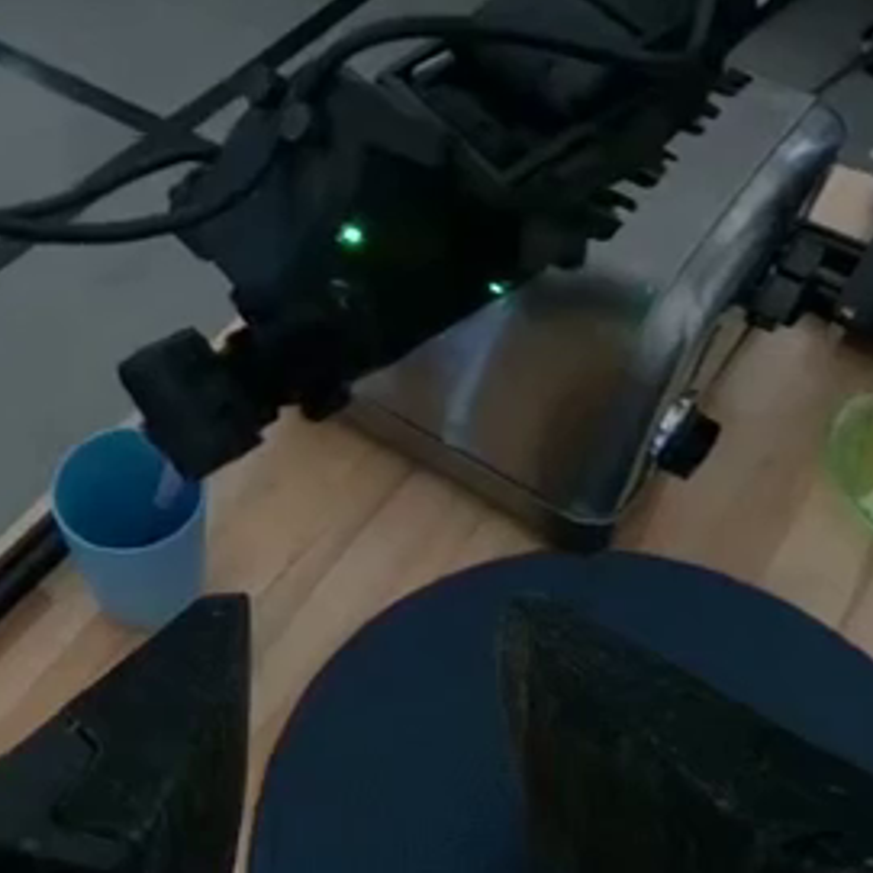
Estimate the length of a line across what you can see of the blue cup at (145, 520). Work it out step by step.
Actual size ≈ 7.6 cm
Opposite edges: (74, 561), (200, 489)
Size in the image = √((200 - 74)² + (561 - 489)²) = 145 px
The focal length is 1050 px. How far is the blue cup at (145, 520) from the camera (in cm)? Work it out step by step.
Depth = focal length · actual size / size in the image = 1050 · 7.6 / 145 = 55.0 cm
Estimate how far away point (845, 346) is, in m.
0.736
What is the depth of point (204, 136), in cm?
233.5
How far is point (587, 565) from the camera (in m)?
0.615
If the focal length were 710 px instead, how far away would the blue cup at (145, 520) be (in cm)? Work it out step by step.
Depth = focal length · actual size / size in the image = 710 · 7.6 / 145 = 37.2 cm
